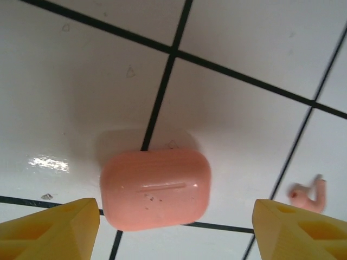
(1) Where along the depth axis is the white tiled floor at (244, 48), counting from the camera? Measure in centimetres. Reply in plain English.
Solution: Measured from the camera, the white tiled floor at (244, 48) is 12.0 centimetres away.
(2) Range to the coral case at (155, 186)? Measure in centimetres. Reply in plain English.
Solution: The camera is separated from the coral case at (155, 186) by 10.8 centimetres.
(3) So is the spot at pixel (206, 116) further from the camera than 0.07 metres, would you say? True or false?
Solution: true
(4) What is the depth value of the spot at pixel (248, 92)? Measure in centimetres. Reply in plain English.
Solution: From the lens, the spot at pixel (248, 92) is about 12.8 centimetres away.
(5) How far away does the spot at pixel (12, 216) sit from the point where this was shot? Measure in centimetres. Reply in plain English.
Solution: In this image, the depth of the spot at pixel (12, 216) is roughly 11.7 centimetres.
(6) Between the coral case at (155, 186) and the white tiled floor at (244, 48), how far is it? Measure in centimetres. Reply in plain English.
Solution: The straight-line distance between the white tiled floor at (244, 48) and the coral case at (155, 186) is 9.0 centimetres.
